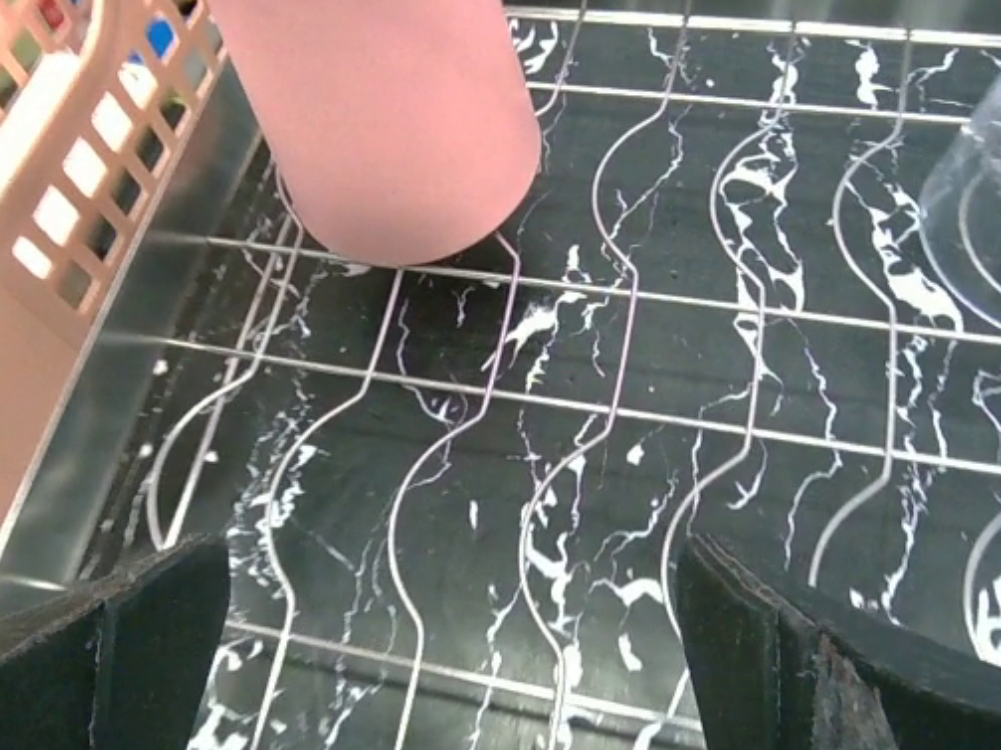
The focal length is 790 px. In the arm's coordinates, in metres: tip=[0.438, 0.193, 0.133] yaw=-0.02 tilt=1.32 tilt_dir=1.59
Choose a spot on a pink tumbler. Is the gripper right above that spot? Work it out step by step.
Pink tumbler: pixel (381, 80)
Where the gripper would land: (518, 659)
Gap right in the image ≈ -0.018 m
Gap up in the image ≈ 0.123 m
Image right, in the arm's axes = (cos(yaw), sin(yaw)) = (cos(-0.02), sin(-0.02)) = (1.000, -0.020)
Image up, in the arm's axes = (-sin(yaw), cos(yaw)) = (0.020, 1.000)
Move = gap right * image right + gap up * image up = -0.018 * (1.000, -0.020) + 0.123 * (0.020, 1.000) = (-0.016, 0.123) m
Goal = tip + move = (0.438, 0.193) + (-0.016, 0.123) = (0.422, 0.316) m
Length of the move = sqrt((-0.016)^2 + 0.123^2) = 0.124 m
Lined up (within 0.02 m)? 0.124 >= 0.02, so no
